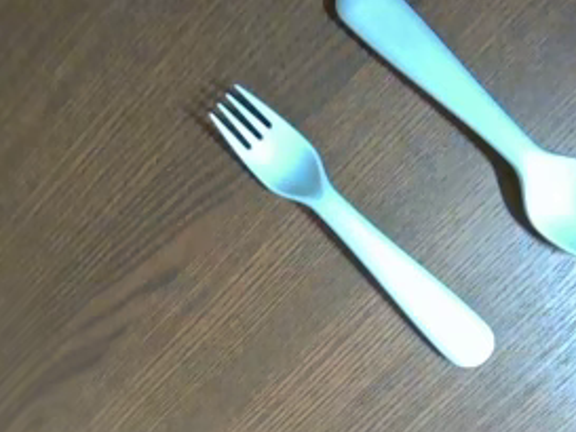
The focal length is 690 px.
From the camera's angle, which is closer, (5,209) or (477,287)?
(5,209)

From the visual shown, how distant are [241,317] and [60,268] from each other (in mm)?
85

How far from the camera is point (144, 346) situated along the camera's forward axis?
1.001ft

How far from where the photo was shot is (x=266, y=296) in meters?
0.307

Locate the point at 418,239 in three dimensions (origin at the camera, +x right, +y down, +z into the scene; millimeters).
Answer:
(55, 11, 311)

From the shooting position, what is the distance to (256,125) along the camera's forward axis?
0.295m

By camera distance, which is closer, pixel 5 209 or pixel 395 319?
pixel 5 209

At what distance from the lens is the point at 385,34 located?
0.962ft

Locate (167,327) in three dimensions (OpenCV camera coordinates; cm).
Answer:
(-5.5, 5.1, 30.5)

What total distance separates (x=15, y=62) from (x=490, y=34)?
0.201 meters

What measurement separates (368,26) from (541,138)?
8.8 cm

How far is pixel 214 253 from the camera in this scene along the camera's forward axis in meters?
0.304

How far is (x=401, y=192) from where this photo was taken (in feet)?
1.012

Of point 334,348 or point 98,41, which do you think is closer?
point 98,41

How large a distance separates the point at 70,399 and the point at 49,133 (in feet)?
0.404

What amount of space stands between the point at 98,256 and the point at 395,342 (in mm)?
139

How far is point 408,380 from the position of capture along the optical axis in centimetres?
31.7

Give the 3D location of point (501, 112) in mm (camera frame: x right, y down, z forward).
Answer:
(85, -42, 300)

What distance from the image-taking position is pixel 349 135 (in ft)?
0.997

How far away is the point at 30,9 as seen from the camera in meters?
0.286

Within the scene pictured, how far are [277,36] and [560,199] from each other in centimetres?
13.6
